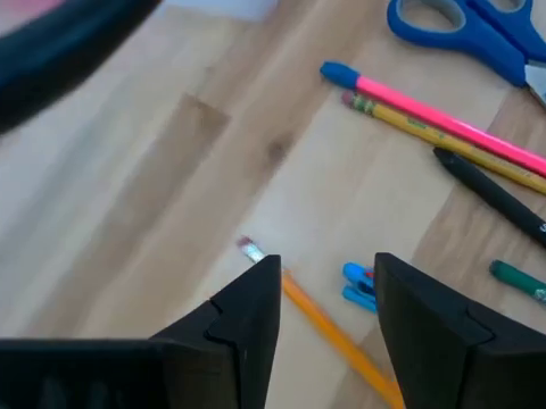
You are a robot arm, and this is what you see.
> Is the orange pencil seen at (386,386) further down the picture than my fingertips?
yes
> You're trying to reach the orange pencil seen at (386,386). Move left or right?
right
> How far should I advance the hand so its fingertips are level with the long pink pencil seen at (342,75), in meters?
0.131 m
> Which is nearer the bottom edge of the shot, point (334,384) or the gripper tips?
point (334,384)
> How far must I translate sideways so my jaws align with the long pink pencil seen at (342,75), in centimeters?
right by 1.7 cm
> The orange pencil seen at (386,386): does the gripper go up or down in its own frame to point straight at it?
down
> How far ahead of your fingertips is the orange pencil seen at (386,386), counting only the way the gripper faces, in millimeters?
38 mm
